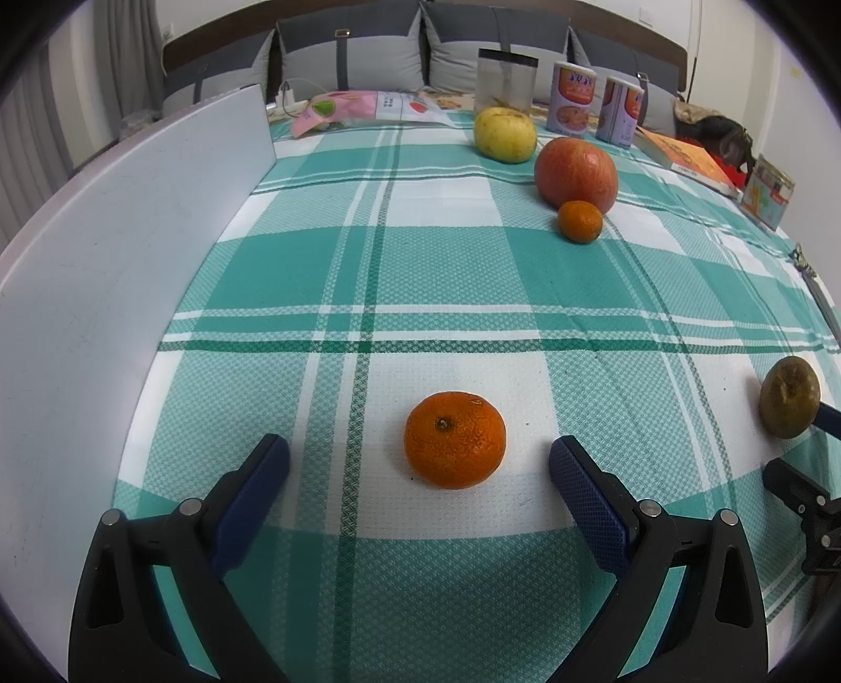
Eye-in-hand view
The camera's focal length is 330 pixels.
Would `dist(the orange at 455,439) < dist(the yellow apple)` evaluate to true, with dist measured from the camera? -> yes
With fake shallow focus locked on the nearest part of the scene, which of the yellow apple or the orange at 455,439 would look crisper? -> the orange
Reading the picture as a north-up map, is the orange at 455,439 further north than the yellow apple? -> no
